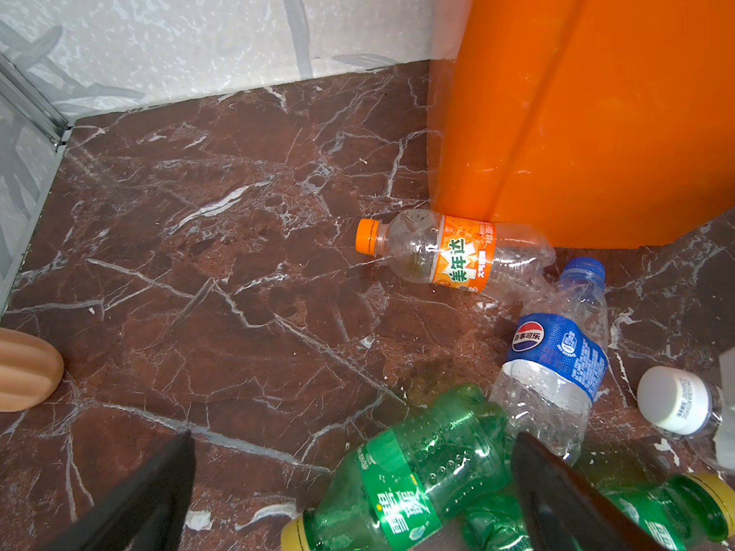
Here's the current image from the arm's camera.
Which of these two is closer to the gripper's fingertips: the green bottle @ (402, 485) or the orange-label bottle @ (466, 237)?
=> green bottle
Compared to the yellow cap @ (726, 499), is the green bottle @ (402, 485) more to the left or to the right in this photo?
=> left
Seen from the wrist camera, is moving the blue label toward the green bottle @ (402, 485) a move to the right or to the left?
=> left
